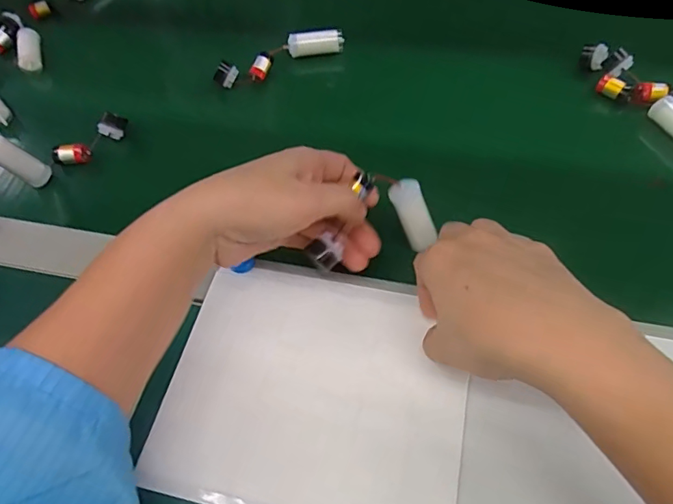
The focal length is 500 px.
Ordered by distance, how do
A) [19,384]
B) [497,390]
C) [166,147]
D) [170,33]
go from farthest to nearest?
[170,33]
[166,147]
[497,390]
[19,384]

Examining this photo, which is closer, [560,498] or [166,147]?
[560,498]

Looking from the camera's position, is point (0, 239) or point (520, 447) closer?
point (520, 447)

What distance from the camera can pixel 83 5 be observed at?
57.9 cm

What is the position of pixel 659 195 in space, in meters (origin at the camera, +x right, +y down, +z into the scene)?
(0.302, -0.053, 0.468)

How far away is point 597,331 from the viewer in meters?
0.20

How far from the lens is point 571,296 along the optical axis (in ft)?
0.70

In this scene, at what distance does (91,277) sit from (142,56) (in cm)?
66.9

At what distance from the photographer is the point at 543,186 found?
536 mm

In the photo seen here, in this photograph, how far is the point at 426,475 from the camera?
0.28m

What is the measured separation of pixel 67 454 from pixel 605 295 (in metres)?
0.48

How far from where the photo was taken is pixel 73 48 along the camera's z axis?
1.853 ft

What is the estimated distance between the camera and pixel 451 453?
28.2 centimetres

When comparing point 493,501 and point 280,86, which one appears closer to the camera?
point 493,501

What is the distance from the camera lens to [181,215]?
0.26m

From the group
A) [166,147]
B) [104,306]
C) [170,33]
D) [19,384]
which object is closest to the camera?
[19,384]

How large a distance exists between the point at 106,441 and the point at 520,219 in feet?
1.49

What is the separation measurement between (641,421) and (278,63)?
42.5 cm

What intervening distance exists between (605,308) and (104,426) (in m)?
0.23

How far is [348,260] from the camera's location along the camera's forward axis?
0.32 metres

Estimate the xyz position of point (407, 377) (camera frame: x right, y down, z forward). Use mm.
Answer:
(43, 77, 308)

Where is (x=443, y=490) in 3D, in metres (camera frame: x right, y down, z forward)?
(0.058, 0.130, 0.272)

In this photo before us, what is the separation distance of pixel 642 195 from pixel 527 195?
0.352ft
